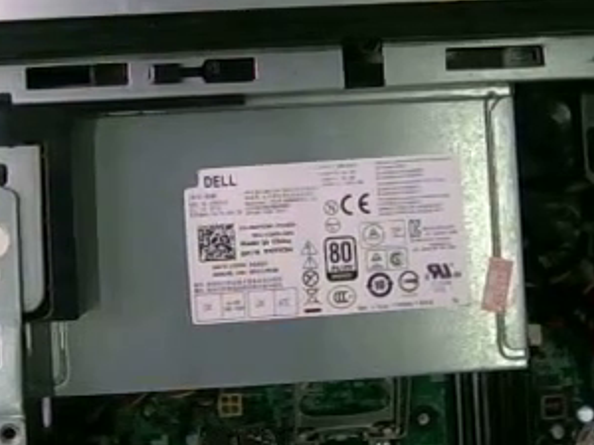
- Next: point [307, 244] or point [543, 238], which is closer to the camera? Tell me briefly.
- Going with point [307, 244].
- Work out how far point [105, 0] is from the camera's viewpoint. Tell me briefly.
- Around 35.8 centimeters.
- Compute the depth of point [101, 24] in camera coordinates. Tell me briefly.
- It's roughly 19.7 centimeters from the lens.
- How much farther than point [119, 89] is point [363, 396] from the camera? Tell me briefly.
- It's 17.0 centimeters deeper.
